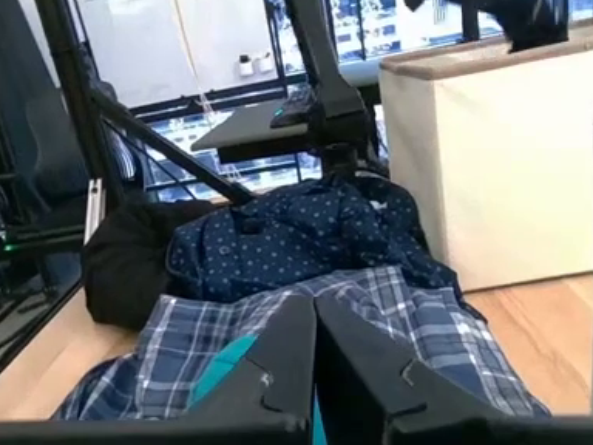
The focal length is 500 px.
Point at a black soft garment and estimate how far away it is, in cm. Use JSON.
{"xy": [125, 274], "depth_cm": 53.4}
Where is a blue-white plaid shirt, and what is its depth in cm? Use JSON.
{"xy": [138, 385], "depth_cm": 35.8}
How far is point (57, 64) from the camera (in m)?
0.706
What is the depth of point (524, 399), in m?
0.238
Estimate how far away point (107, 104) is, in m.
0.742
